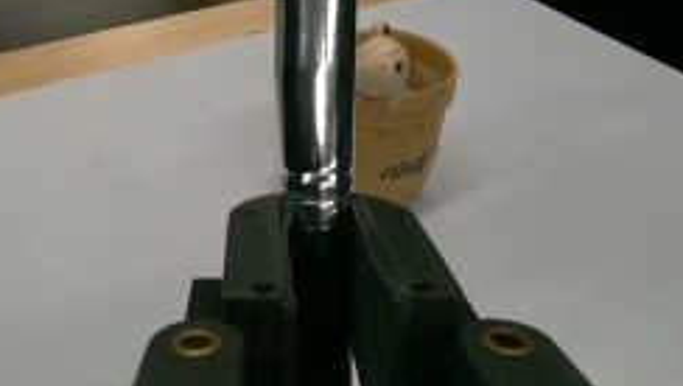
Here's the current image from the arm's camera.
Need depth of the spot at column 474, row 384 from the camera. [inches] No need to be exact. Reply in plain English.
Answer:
Looking through the camera, the spot at column 474, row 384 is about 3 inches away.
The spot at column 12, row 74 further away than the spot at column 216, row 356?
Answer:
Yes
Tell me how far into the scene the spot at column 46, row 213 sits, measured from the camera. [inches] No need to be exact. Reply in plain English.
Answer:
As far as I can tell, the spot at column 46, row 213 is 12 inches from the camera.
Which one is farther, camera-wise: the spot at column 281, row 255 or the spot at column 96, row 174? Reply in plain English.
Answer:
Out of the spot at column 281, row 255 and the spot at column 96, row 174, the one further from the camera is the spot at column 96, row 174.
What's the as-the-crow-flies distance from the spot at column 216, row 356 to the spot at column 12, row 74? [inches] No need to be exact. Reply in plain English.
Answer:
From the spot at column 216, row 356 to the spot at column 12, row 74 it is 18 inches.
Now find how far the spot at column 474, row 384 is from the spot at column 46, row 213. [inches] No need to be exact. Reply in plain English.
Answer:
The vector from the spot at column 46, row 213 to the spot at column 474, row 384 has a length of 12 inches.
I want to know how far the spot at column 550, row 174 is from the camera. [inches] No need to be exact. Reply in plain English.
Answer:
As far as I can tell, the spot at column 550, row 174 is 16 inches from the camera.
